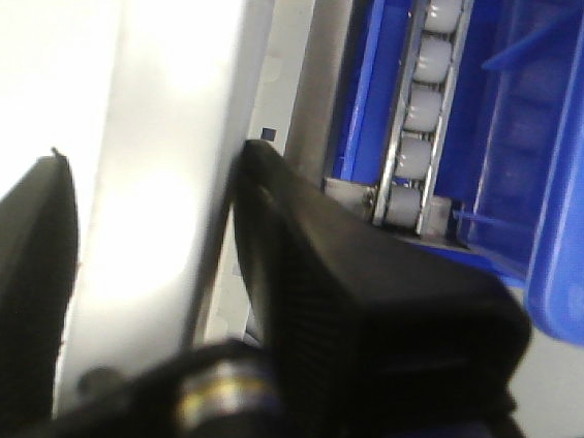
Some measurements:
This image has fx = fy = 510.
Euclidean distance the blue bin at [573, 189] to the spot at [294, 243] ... 5 inches
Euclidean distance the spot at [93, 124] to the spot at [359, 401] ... 10 inches
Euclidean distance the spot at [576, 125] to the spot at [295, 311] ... 5 inches
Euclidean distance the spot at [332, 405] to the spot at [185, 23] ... 3 inches
